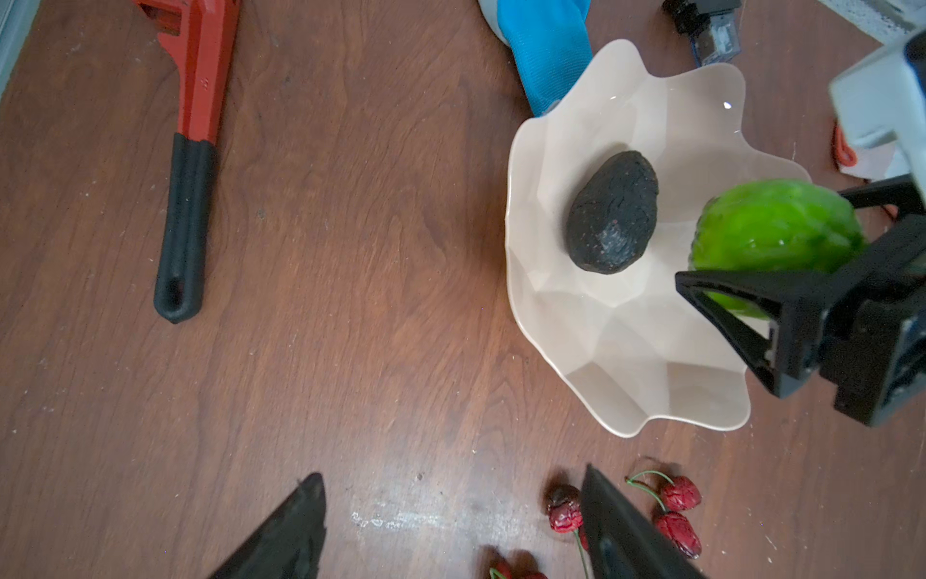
How deep is the fruit bowl at <644, 360> relative to the fingertips, in the gripper's pointing direction? A rough figure will do.
Answer:
14 centimetres
How much approach distance remains between the fingertips and the dark bumpy avocado at <612, 213>? A rough figure will do.
Answer:
16 centimetres
Compute the x-y correction (tool frame, no approach) needed to point the gripper at the dark bumpy avocado at <612, 213>. A rough figure will do.
Answer:
11 centimetres right and 4 centimetres up
In the gripper's frame, what is the left/right and up/down move toward the blue glove at <541, 27>? A rough figure will do.
Answer:
7 centimetres right and 15 centimetres up
